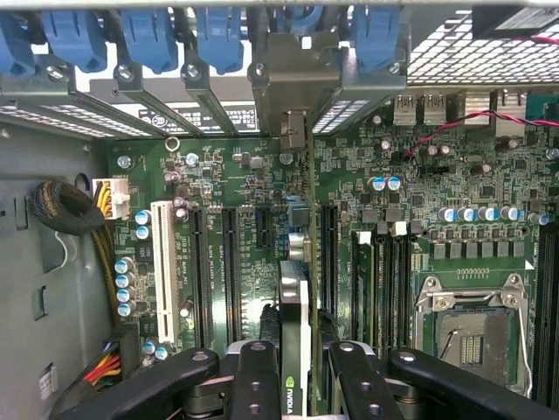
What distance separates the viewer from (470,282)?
8.81 inches

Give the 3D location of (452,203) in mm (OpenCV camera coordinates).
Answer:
(112, -7, 219)

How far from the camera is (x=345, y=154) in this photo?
0.215m

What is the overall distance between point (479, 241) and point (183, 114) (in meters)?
0.195

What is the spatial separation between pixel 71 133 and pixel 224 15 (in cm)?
12.8

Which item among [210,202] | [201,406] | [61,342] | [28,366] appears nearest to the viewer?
[201,406]

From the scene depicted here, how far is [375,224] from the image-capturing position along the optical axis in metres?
0.218

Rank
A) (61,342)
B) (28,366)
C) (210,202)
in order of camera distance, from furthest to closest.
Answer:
1. (210,202)
2. (61,342)
3. (28,366)

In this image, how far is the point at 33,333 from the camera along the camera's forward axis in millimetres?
154

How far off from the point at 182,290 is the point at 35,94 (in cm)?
14.4

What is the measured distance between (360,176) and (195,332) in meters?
0.145

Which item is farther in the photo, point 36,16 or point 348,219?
point 348,219

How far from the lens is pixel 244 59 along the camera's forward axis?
0.101m

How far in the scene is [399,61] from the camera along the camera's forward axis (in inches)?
4.05

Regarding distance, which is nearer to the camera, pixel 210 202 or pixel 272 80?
pixel 272 80

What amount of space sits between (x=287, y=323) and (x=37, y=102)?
114mm

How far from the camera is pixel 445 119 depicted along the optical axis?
202 mm

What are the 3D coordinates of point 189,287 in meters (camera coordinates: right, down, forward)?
(-0.057, 0.047, 0.219)

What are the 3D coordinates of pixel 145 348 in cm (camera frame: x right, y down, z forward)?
(-8.4, 8.5, 21.6)

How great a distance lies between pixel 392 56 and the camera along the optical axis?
9.5 centimetres

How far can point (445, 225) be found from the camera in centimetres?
22.0

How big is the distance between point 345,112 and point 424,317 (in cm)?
15.4

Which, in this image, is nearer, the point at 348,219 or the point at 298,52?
the point at 298,52
